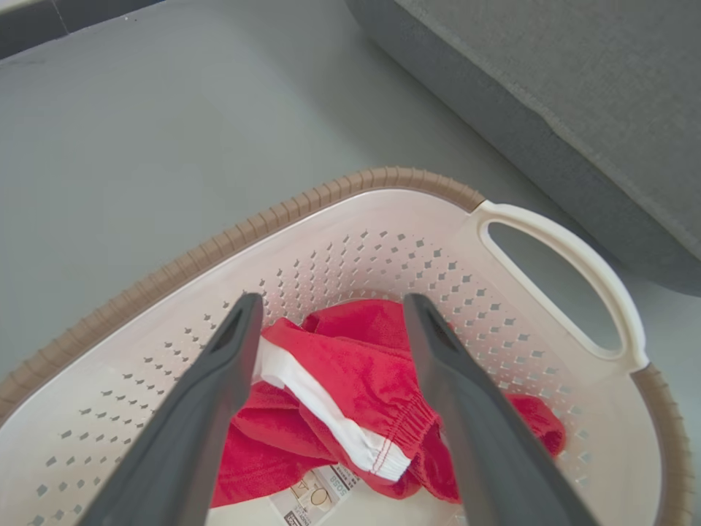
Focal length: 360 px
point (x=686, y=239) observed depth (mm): 262
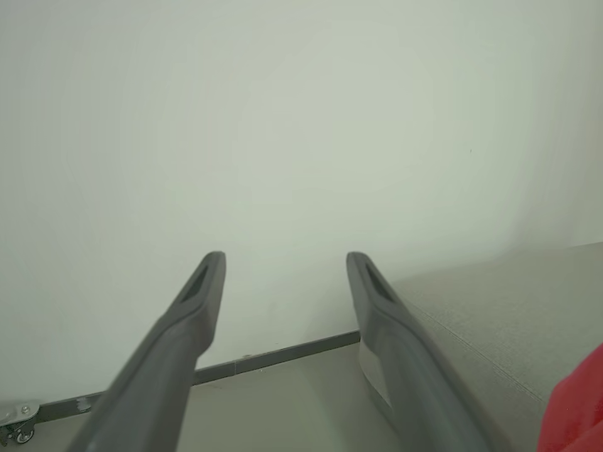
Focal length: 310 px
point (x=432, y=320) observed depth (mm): 557
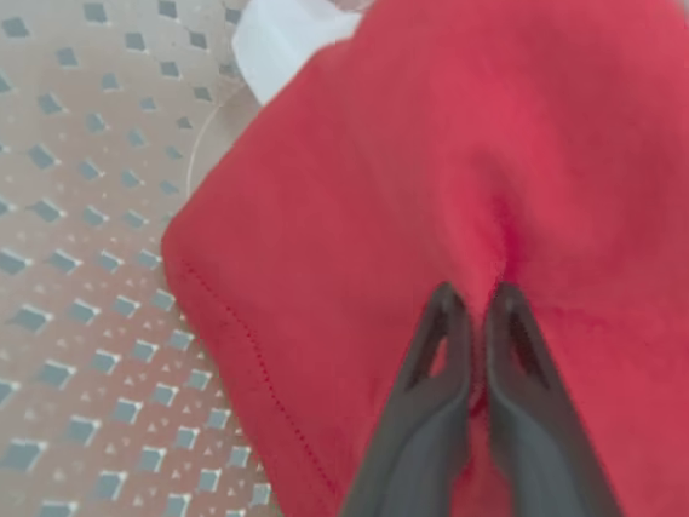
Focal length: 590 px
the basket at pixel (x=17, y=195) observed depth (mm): 162
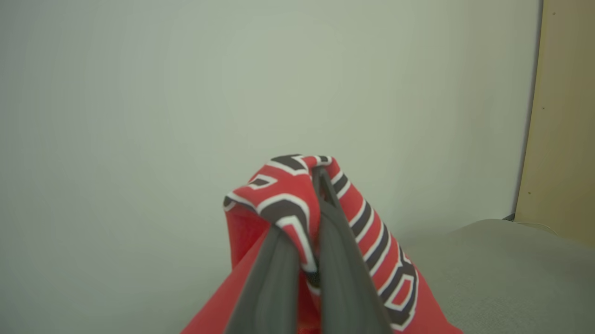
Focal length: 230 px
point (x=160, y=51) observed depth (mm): 460
